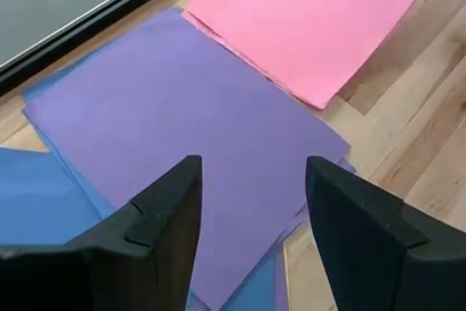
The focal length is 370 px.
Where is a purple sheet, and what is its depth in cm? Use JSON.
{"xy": [162, 101], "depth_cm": 44.0}
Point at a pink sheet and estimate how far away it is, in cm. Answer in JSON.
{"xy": [303, 10], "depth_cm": 51.9}
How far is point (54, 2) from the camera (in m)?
1.827
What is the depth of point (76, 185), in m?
0.385
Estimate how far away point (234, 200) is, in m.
0.383
